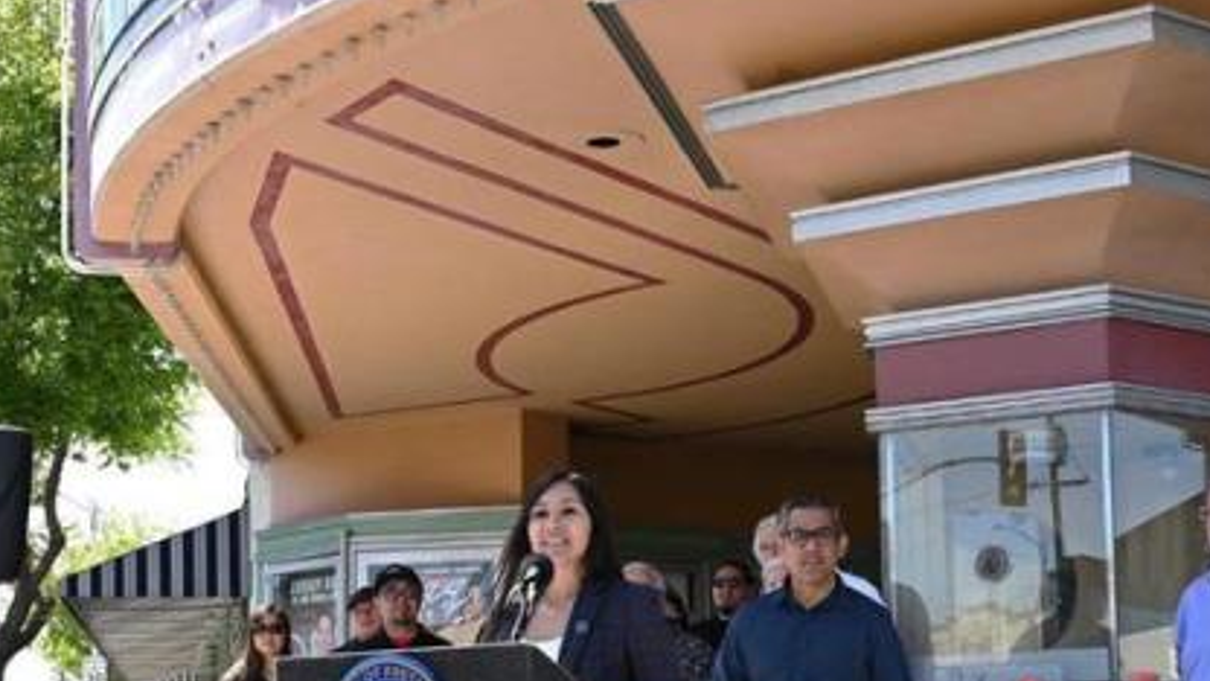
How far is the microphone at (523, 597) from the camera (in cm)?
570.7
